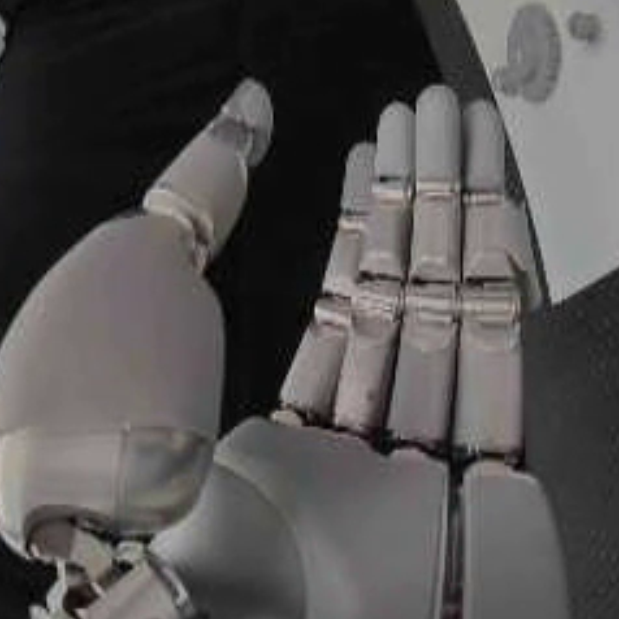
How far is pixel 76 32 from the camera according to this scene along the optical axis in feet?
3.911

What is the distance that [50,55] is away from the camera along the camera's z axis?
1189mm

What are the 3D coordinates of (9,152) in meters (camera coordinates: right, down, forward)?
(-1.290, -0.489, 1.090)

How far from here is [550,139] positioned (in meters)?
0.242

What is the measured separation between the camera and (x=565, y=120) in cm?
21.6

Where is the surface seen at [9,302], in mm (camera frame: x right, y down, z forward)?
(-1006, 32, 925)

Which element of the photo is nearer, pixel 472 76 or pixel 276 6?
pixel 472 76

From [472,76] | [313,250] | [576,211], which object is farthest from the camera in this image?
[313,250]

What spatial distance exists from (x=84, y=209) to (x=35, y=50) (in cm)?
108.5

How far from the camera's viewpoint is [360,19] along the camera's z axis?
95.5cm

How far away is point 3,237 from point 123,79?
0.680 m

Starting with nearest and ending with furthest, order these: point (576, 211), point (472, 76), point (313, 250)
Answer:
point (576, 211)
point (472, 76)
point (313, 250)

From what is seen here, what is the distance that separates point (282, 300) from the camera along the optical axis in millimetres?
828

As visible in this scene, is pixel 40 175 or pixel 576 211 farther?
pixel 40 175

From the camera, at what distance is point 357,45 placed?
93.7 cm

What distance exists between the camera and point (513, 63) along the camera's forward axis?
25.0 cm

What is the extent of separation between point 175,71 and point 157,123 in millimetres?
184

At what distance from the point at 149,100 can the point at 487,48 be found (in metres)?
1.075

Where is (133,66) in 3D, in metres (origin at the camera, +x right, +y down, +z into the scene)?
(-0.650, -0.713, 1.066)

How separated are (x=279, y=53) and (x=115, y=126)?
0.599 metres

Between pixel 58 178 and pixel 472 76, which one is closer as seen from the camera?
pixel 472 76

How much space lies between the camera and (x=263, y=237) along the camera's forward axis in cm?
86.0

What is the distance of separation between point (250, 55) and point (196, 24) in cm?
30.3
